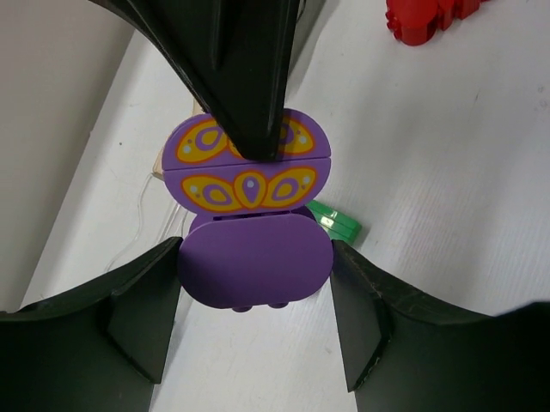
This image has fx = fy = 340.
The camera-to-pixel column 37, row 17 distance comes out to 474 mm.
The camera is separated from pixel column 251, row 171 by 126 mm.
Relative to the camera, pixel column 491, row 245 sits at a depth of 312 mm.
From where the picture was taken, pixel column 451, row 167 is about 338 mm away.
